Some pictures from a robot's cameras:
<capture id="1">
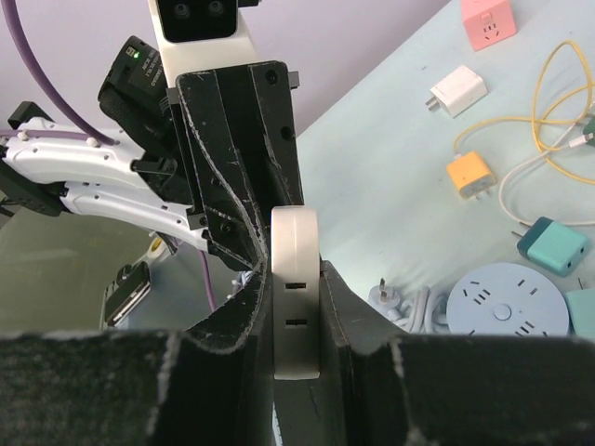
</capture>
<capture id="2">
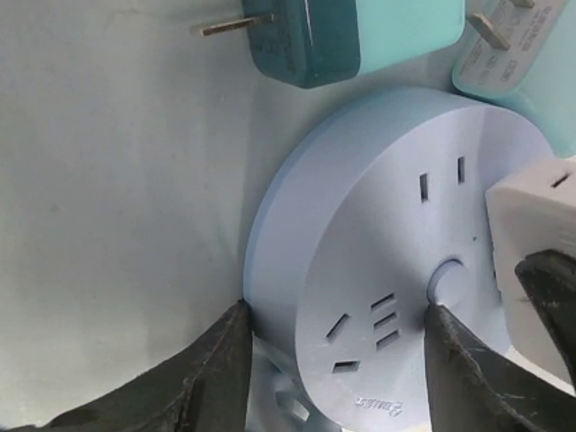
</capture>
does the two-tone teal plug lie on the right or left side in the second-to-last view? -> right
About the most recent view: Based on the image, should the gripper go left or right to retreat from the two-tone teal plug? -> left
